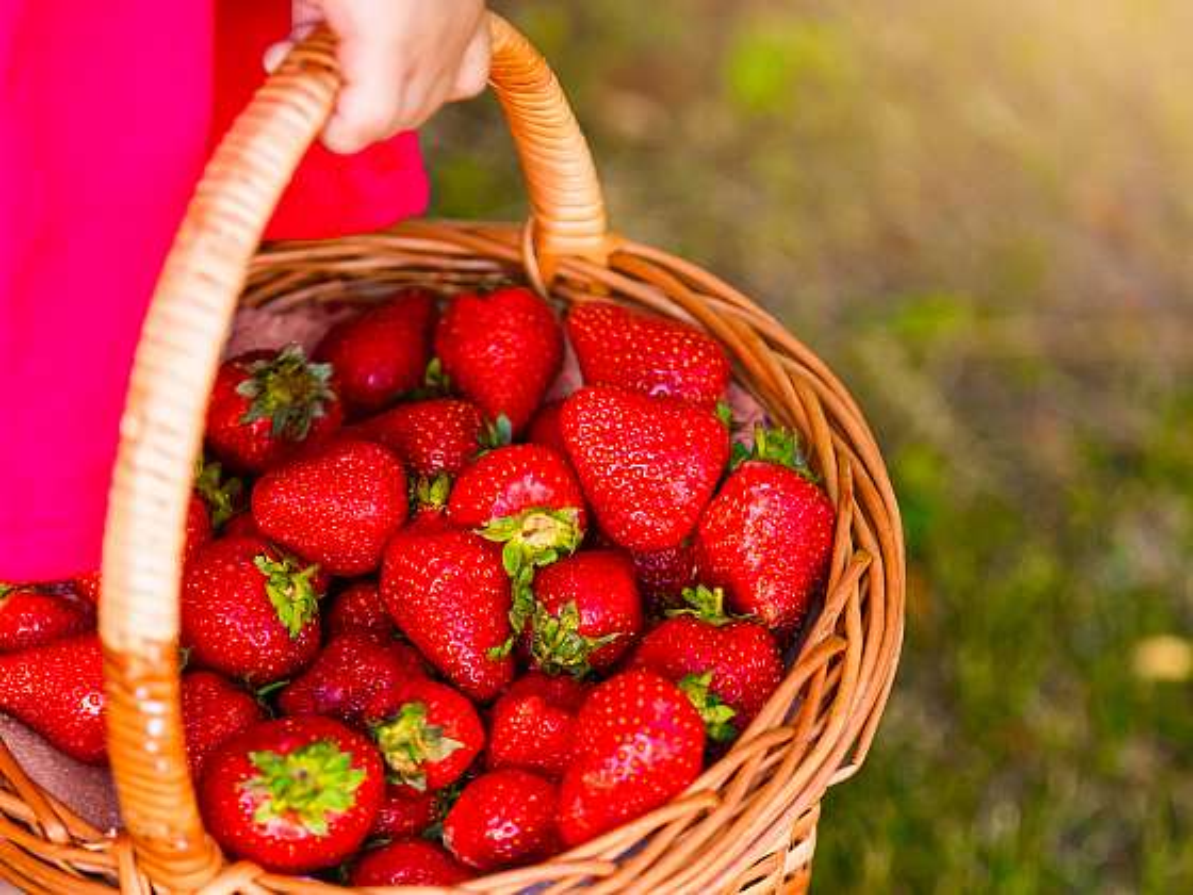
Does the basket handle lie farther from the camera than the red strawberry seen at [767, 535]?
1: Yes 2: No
2
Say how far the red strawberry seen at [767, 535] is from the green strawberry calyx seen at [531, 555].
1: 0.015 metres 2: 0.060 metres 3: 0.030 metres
2
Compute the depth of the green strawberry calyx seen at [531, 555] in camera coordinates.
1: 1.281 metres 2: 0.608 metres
2
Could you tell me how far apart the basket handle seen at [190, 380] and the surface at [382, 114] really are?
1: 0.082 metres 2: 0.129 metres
1
